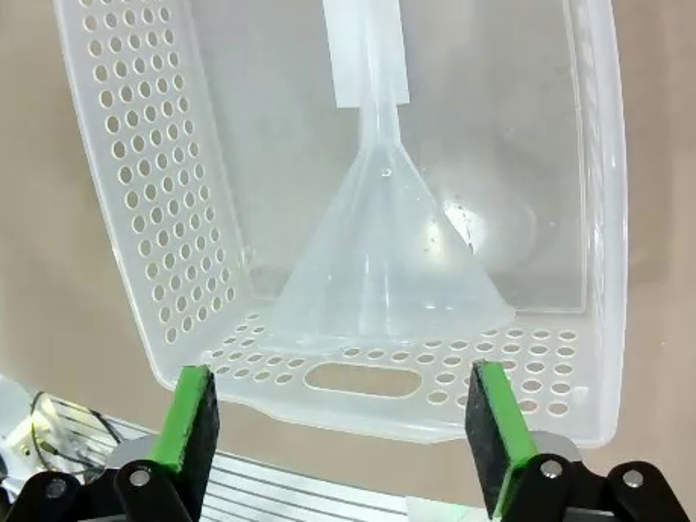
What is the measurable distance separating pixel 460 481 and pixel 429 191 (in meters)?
0.178

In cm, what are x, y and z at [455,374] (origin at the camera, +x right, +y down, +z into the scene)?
(4.6, 4.8, 22.6)

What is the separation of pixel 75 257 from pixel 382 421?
281mm

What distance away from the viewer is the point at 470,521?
0.469 metres

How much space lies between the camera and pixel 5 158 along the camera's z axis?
371 mm

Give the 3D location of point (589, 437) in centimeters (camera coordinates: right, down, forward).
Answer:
(8.6, 6.3, 17.5)

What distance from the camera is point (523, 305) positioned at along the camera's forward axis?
25.1 centimetres

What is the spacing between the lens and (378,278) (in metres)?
0.277

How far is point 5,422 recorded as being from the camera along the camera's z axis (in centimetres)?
73.5

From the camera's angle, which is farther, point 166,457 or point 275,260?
point 275,260

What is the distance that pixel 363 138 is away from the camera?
0.250 metres

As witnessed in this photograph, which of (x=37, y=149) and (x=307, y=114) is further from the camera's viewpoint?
(x=37, y=149)

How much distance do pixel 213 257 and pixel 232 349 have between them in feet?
0.168

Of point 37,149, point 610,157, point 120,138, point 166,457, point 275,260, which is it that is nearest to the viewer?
point 166,457

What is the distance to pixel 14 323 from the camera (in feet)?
1.522

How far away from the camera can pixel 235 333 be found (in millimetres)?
288

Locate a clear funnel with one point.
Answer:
(388, 252)

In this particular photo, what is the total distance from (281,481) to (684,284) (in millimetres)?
513
